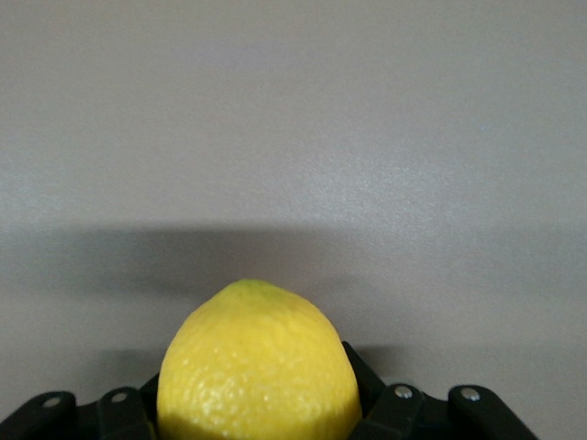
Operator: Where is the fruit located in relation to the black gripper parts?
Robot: The fruit is between the black gripper parts.
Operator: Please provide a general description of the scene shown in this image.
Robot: A yellow lemon appears at the bottom of the view, with black gripper parts fitted with metal screws on both sides of it. Behind it is a plain, slightly glossy grey surface crossed by a soft, dark shadow. No other objects are visible.
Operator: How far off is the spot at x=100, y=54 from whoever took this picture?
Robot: 15.6 centimeters.
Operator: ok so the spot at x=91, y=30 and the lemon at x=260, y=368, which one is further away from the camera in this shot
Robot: The spot at x=91, y=30.
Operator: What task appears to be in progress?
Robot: The gripper appears to be grasping or holding a piece of fruit.
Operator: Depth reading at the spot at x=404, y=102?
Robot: 15.3 centimeters.
